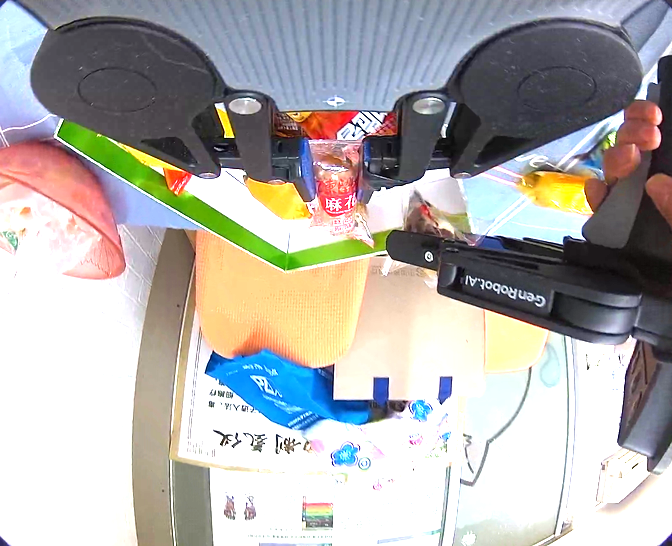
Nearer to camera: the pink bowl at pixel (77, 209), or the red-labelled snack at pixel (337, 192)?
The red-labelled snack

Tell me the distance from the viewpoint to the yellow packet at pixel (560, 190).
22.4 cm

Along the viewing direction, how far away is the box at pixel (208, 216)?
25.8 cm

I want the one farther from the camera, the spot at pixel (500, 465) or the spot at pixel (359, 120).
The spot at pixel (500, 465)

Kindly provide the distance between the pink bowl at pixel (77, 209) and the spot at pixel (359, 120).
23.1 cm

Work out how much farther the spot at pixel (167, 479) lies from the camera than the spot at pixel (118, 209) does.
36.0 cm

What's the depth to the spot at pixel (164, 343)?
86.9 cm

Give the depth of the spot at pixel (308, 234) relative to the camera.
34.8 cm

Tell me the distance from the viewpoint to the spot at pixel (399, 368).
74.2 cm

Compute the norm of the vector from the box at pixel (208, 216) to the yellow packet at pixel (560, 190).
32.1 cm

